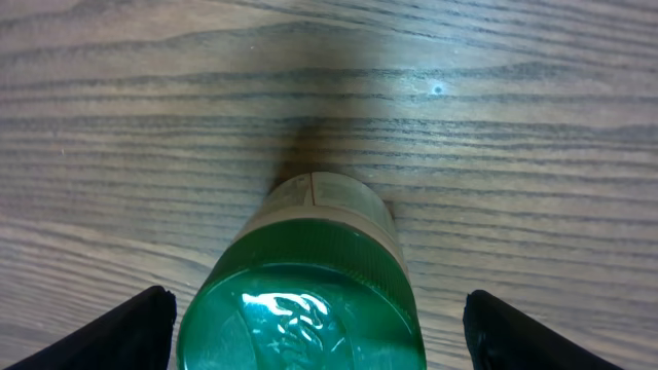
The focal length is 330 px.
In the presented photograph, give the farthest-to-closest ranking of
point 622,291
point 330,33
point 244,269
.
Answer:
point 622,291, point 330,33, point 244,269

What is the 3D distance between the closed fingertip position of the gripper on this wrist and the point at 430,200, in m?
0.085

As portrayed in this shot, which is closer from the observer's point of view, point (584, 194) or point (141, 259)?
point (584, 194)

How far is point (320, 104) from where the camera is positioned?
5.90 inches

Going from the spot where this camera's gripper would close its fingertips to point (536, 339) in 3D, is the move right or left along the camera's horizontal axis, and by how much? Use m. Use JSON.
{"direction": "right", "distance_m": 0.042}

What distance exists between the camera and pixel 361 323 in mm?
79

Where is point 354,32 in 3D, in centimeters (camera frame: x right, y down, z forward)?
(1.2, -6.4, 14.1)

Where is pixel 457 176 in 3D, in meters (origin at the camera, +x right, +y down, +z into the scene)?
(0.061, -0.003, 0.154)

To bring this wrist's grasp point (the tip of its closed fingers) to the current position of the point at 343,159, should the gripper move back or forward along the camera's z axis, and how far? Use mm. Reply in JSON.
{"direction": "forward", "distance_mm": 61}

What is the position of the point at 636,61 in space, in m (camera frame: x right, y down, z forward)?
(0.128, -0.050, 0.136)

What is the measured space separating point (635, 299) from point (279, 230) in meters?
0.186

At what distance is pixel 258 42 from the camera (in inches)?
5.71

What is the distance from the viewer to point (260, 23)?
14.3cm

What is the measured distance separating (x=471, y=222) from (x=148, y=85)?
16.5cm

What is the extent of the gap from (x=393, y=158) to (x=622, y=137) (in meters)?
0.099

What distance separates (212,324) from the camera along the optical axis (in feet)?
0.272

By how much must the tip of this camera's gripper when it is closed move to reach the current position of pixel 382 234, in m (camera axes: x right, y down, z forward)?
(0.019, -0.018, 0.016)

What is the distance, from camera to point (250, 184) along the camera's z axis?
0.163 meters

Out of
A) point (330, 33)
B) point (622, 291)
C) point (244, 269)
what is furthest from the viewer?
point (622, 291)

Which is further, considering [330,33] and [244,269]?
[330,33]

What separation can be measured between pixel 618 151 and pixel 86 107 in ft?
0.804

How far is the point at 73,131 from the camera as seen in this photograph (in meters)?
0.162

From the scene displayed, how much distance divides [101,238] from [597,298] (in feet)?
0.846

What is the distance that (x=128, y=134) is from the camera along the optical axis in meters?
0.160

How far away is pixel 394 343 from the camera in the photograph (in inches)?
3.18

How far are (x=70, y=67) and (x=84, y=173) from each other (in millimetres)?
51
